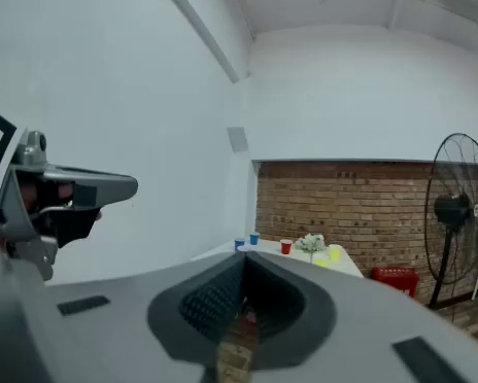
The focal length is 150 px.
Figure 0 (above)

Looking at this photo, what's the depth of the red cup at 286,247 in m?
approximately 0.894 m
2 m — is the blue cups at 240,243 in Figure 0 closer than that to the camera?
yes
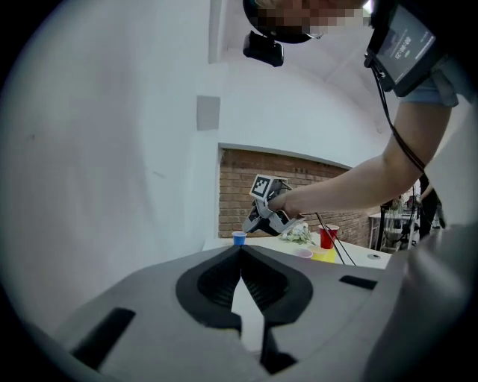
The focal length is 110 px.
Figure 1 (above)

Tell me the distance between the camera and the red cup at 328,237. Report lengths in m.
approximately 0.310 m
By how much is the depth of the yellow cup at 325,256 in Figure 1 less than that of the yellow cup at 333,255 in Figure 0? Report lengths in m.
0.473 m
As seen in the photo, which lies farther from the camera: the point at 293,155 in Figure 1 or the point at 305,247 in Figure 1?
the point at 293,155 in Figure 1
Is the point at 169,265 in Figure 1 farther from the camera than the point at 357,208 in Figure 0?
no
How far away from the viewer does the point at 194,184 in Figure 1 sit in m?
approximately 0.665 m
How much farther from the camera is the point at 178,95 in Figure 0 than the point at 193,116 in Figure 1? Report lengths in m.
0.145 m
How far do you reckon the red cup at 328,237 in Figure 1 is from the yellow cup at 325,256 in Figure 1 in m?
approximately 0.067 m
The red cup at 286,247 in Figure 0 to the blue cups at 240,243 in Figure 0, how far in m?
approximately 0.279 m
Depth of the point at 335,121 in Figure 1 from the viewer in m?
approximately 1.001 m
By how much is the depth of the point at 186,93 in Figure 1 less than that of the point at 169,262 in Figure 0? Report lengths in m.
0.335 m
